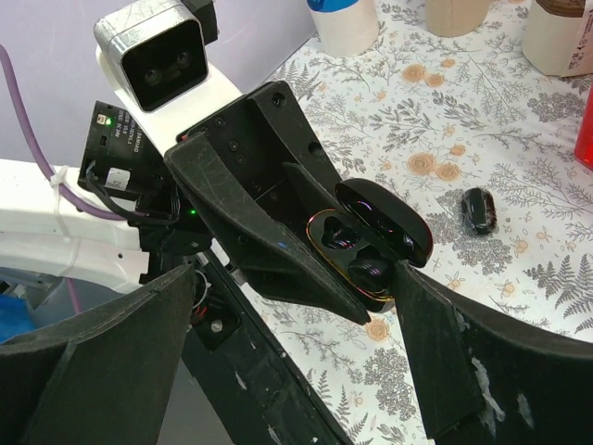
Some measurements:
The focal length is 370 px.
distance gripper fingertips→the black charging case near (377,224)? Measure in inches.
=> Approx. 1.7 in
